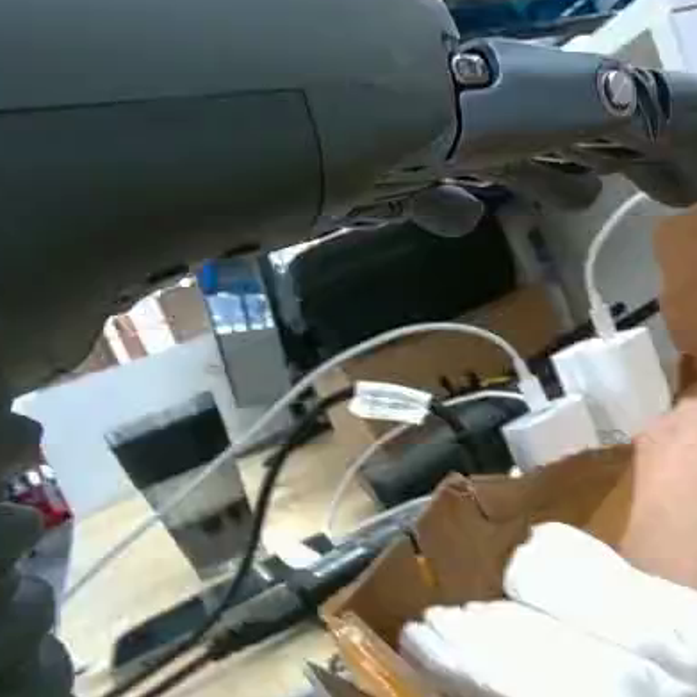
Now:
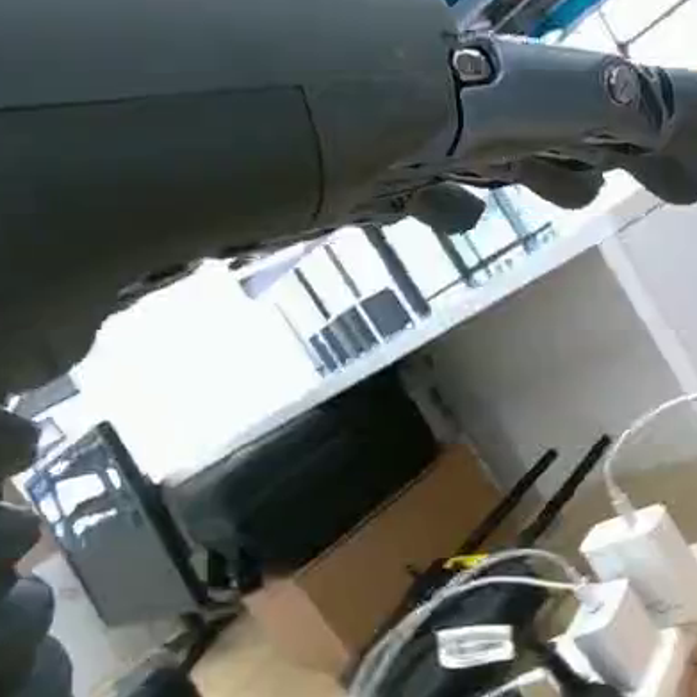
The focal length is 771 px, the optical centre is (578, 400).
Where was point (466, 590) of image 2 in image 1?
[469, 401]
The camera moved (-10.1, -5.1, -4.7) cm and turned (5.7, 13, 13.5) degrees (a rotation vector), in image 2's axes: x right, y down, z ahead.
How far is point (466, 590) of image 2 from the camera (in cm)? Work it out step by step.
Same point in image 1: (469, 401)
Lens distortion: small
Corrected for the turn = (469, 401) rotated by (-5.7, -13, -13.5) degrees = (294, 529)
Disparity in x = 294 - 466 = -172 px
Pixels from centre = 294 - 578 = -284 px
Depth = (focal length · move right - pixels from centre · move ahead) / disparity = (771 · (-10.1) - (-284) · (-4.7)) / (-172) = (-7787.1 - 1334.8) / (-172) = -9121.9 / (-172) = 53.0 cm
